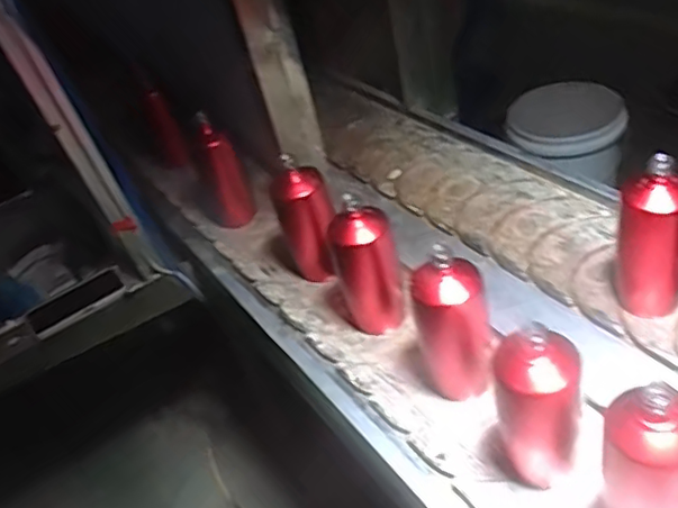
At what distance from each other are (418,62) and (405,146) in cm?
20.8

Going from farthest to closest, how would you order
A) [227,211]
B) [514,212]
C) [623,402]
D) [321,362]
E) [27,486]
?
[27,486] → [227,211] → [514,212] → [321,362] → [623,402]

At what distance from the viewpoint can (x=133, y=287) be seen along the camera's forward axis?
1145mm

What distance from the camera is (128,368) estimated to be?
5.701 ft

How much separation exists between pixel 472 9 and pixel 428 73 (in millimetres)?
1012

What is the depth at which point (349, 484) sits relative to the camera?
4.828 ft

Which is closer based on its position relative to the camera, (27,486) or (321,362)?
(321,362)

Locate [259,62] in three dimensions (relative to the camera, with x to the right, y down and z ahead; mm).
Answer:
(-132, -318, 1089)

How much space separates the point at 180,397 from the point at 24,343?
82.2cm

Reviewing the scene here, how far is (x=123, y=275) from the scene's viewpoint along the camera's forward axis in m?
1.163

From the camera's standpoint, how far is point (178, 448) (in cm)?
174.1

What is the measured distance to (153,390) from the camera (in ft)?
6.060

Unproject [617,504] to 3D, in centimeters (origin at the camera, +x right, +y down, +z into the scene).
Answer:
(25.4, 22.8, 59.7)

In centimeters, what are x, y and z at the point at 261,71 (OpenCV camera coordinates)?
(-13.1, -30.8, 110.7)

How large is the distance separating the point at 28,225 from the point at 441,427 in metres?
1.149

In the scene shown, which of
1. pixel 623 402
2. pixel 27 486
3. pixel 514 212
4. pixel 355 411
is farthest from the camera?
pixel 27 486

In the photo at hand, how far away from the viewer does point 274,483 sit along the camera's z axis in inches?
61.29

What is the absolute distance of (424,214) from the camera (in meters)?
1.093

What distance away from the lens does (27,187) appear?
4.785 feet

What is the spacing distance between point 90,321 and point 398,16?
2.595ft

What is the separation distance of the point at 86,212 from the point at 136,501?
72.0 cm

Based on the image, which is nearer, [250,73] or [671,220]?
[671,220]

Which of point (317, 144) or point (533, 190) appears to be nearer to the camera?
point (533, 190)
